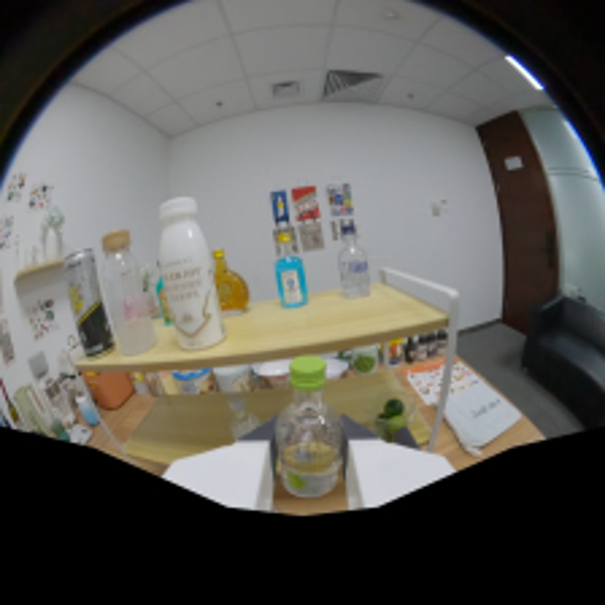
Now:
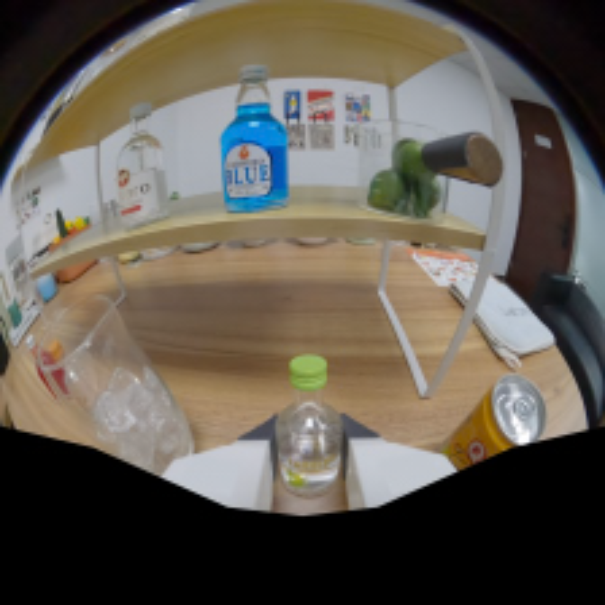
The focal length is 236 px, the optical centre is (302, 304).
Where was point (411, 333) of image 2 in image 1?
hidden
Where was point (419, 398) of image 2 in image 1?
hidden
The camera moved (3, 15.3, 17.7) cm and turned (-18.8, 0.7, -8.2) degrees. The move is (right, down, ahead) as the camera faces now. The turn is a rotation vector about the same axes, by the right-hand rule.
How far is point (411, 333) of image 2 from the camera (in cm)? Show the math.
In image 1: hidden, so can't triangulate
Depth by eye ≈ 27.4 cm
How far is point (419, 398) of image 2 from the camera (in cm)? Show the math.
In image 1: hidden, so can't triangulate
Depth by eye ≈ 19.3 cm
